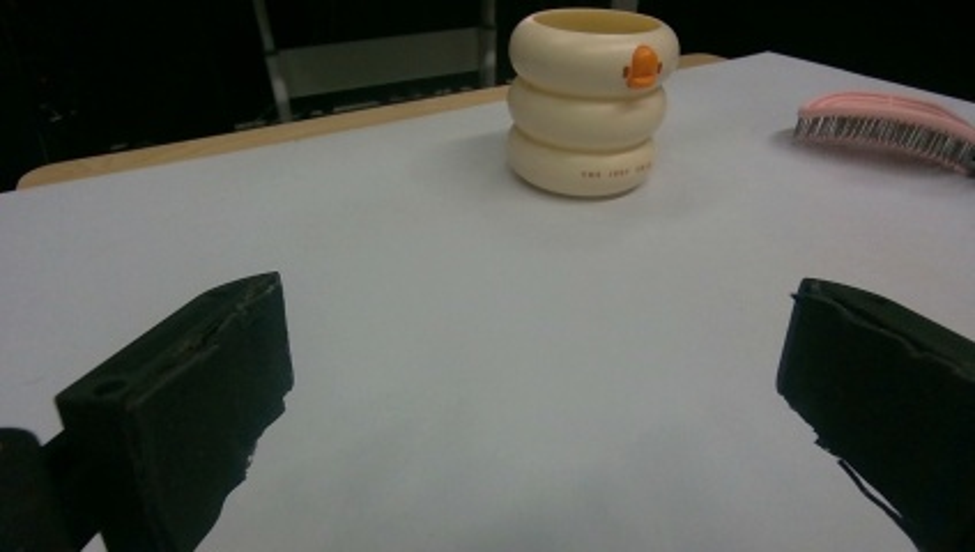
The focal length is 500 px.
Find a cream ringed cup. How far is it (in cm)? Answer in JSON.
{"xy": [587, 104], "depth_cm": 28.8}
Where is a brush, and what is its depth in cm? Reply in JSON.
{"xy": [886, 123], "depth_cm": 36.6}
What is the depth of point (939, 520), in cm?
6.4
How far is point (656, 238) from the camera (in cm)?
29.2
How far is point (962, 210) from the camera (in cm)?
32.3
